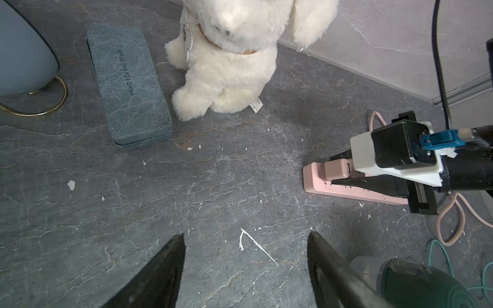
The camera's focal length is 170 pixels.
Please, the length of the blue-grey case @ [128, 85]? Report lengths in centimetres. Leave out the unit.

15.9

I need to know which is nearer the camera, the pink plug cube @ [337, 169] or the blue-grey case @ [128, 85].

blue-grey case

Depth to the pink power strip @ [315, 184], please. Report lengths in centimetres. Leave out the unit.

27.2

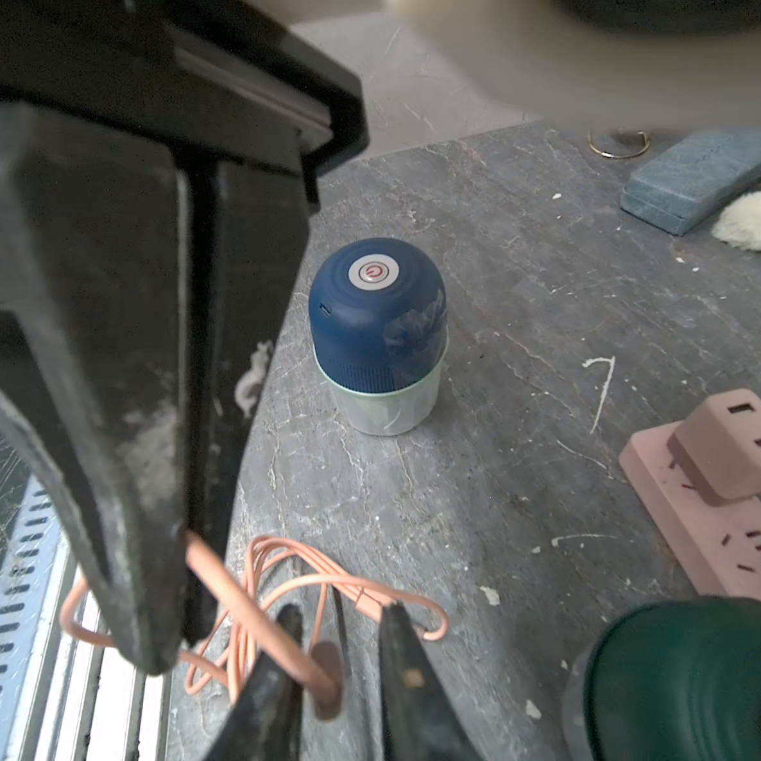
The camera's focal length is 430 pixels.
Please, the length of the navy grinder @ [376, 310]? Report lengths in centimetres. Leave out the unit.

12.3

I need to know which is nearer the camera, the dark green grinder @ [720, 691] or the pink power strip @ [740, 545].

dark green grinder

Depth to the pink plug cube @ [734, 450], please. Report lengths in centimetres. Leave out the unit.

20.9

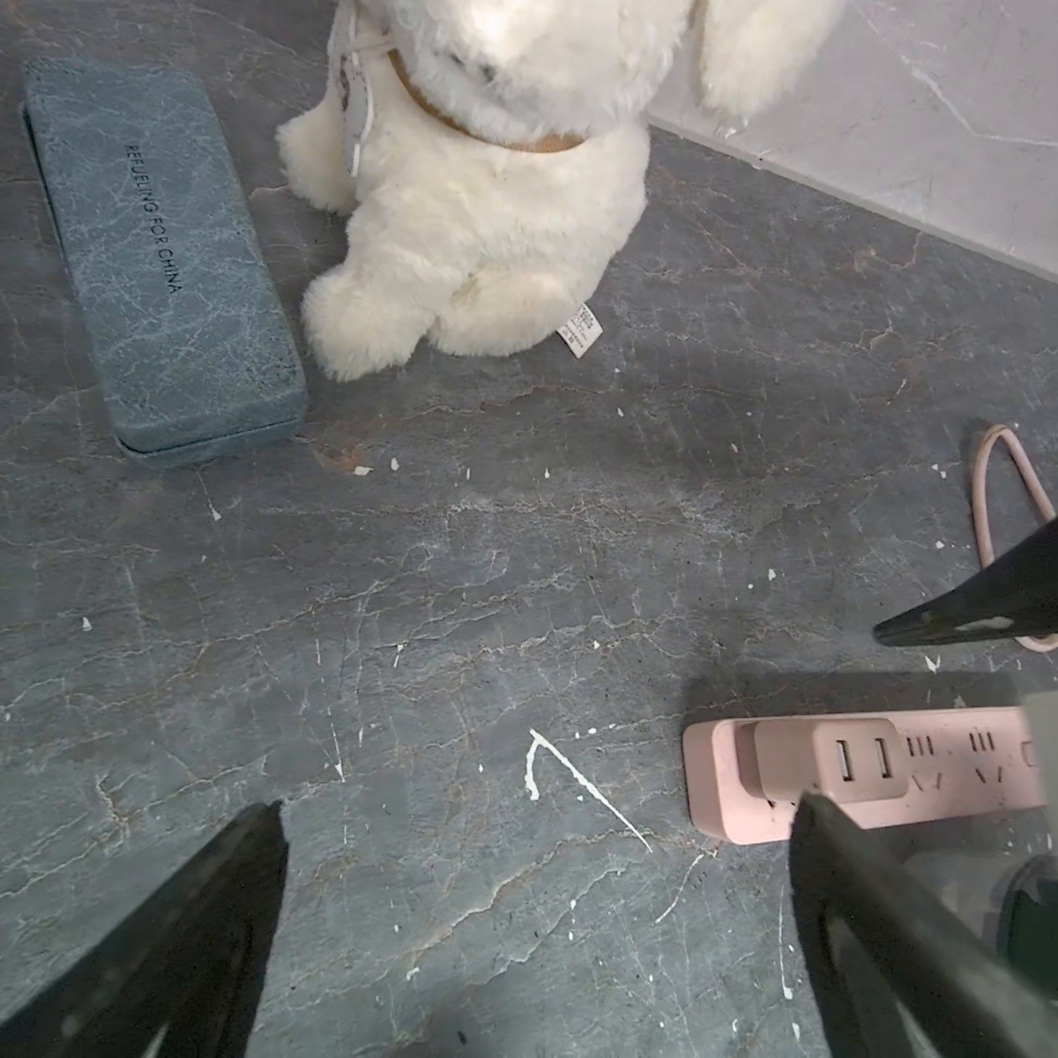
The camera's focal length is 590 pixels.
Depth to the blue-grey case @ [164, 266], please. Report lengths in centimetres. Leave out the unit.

22.4

